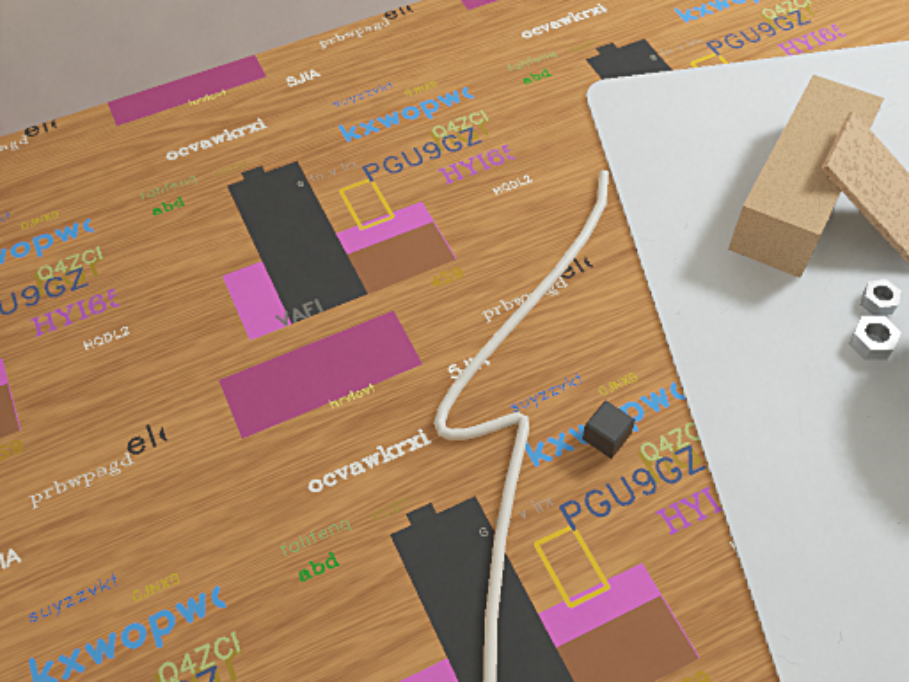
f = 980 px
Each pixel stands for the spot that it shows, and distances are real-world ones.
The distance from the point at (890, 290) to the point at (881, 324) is 0.024 metres.
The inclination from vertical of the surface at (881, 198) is 55°.
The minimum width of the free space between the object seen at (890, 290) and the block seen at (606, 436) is 0.143 metres.
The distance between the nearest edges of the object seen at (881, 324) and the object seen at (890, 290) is 0.007 metres.
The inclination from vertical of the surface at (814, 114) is 90°.
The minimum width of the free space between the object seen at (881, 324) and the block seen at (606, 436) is 0.122 metres.
